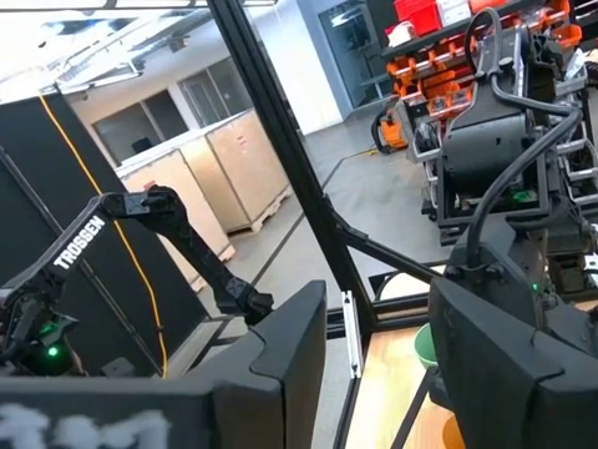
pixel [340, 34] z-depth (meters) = 5.40
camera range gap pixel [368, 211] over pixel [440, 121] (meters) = 1.33
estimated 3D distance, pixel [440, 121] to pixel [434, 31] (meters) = 0.45
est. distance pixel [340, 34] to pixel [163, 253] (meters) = 4.11
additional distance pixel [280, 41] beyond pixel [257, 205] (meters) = 1.35
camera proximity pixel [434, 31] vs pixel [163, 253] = pixel [434, 31]
